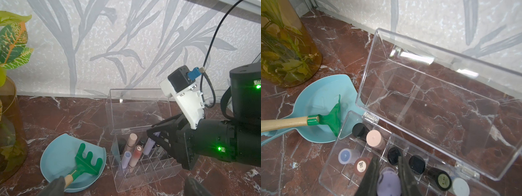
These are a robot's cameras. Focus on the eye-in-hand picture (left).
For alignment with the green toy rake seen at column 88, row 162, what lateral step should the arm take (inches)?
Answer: left by 3.3
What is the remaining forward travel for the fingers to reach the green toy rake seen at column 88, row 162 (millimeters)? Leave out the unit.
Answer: 186
